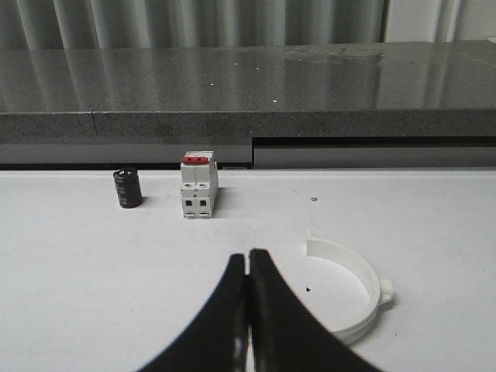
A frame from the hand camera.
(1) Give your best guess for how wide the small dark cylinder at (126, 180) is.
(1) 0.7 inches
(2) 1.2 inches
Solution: (2) 1.2 inches
